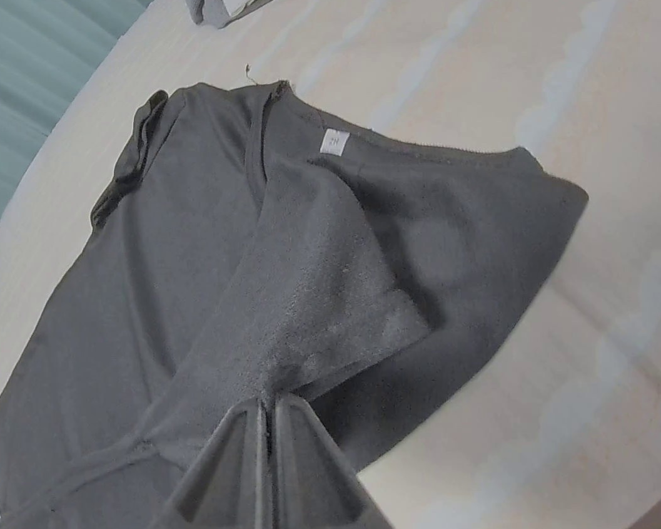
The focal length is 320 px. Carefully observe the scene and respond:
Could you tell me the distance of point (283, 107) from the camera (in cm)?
20.9

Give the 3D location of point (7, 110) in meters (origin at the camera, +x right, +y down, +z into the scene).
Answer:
(-1.432, -0.682, 0.884)

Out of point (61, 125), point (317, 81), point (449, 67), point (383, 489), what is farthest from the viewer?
point (61, 125)

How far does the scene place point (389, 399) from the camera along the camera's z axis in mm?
124

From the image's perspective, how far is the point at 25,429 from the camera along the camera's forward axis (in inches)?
9.29

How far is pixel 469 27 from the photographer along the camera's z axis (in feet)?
0.528

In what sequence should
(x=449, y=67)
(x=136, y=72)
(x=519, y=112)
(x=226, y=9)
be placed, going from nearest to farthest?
(x=519, y=112) → (x=449, y=67) → (x=226, y=9) → (x=136, y=72)

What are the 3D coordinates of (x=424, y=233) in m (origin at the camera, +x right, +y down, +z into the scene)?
(0.039, -0.012, 0.132)

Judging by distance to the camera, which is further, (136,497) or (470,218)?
(136,497)

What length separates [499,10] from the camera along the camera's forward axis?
0.154 metres

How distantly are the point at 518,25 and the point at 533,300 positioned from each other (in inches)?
5.89

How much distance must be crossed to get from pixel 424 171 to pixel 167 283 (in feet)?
0.581

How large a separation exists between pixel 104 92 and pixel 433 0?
2.370 ft

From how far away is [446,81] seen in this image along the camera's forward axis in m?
0.160

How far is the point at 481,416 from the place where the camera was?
10.9 cm

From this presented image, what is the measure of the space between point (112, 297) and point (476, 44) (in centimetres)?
31.9

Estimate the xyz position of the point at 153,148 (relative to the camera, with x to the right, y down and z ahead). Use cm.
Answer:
(-17.5, -11.6, 27.8)

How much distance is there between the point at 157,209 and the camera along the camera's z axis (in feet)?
0.794

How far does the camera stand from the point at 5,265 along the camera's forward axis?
0.541 meters

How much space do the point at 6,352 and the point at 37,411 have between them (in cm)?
24.6

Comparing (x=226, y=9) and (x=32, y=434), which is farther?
(x=226, y=9)

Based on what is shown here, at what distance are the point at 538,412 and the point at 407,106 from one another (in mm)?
154

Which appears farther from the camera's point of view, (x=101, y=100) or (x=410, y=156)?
(x=101, y=100)
